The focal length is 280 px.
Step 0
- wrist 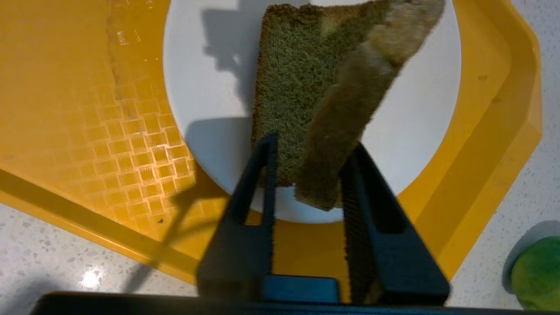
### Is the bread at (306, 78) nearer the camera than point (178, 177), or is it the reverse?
bread at (306, 78)

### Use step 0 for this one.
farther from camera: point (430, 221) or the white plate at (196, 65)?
point (430, 221)

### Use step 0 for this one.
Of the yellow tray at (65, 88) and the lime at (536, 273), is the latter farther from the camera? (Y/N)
Y

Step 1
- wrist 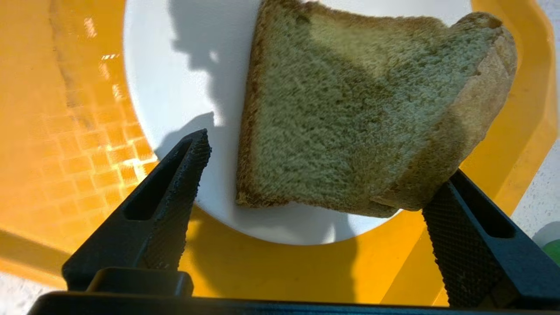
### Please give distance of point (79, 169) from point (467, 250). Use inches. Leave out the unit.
6.6

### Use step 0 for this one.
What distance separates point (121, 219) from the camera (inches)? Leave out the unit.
7.1

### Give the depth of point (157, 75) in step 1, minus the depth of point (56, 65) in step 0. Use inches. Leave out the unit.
-1.1

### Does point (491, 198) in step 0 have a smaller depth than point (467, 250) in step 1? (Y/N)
N

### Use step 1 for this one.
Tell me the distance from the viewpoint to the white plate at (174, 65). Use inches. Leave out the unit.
5.2

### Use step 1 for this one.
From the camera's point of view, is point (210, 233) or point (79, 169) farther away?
point (210, 233)

